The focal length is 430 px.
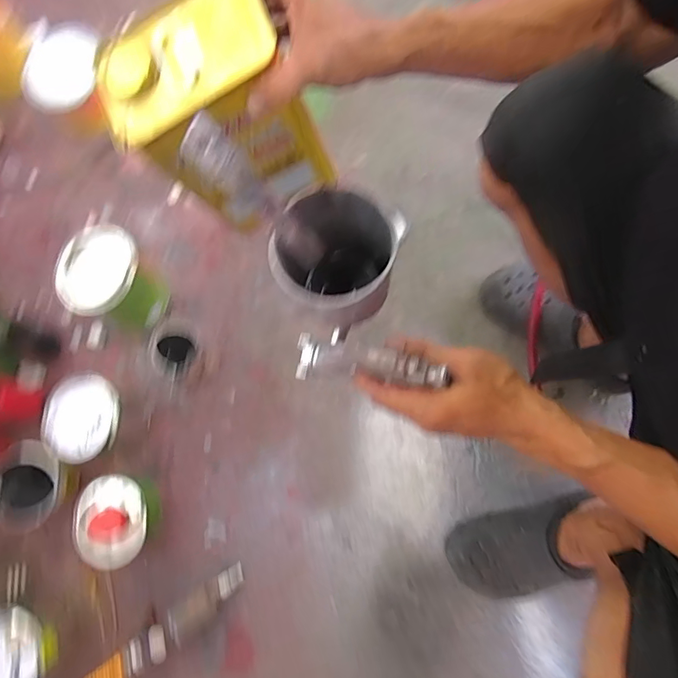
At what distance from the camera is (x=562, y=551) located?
557mm

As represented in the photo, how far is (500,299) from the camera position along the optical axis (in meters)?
0.68

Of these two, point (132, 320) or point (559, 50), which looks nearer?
point (559, 50)

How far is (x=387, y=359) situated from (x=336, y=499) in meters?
0.38

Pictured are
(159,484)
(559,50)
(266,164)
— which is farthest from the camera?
(159,484)

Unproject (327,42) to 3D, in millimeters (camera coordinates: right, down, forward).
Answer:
(-11, -255, 390)

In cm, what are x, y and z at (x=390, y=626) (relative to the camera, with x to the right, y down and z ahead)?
(7.2, 40.8, 59.7)

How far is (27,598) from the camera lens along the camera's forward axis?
1.857 feet

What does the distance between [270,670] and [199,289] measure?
577mm

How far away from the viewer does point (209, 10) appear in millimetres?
411

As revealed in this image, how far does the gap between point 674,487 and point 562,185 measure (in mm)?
248

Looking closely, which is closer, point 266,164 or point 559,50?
point 559,50

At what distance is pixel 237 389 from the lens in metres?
0.68

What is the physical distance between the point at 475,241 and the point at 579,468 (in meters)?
0.49

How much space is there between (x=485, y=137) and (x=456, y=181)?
36.4 centimetres

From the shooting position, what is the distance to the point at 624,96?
36.6 cm

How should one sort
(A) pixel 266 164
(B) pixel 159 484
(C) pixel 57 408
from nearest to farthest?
(A) pixel 266 164 → (C) pixel 57 408 → (B) pixel 159 484

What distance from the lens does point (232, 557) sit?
61.7cm

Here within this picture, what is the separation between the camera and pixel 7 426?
0.62 m

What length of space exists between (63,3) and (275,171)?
70.5 centimetres

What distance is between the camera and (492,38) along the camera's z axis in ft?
1.36

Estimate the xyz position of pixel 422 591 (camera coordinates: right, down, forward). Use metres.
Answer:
(0.118, 0.364, 0.610)

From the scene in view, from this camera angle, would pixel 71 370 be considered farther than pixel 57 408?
Yes
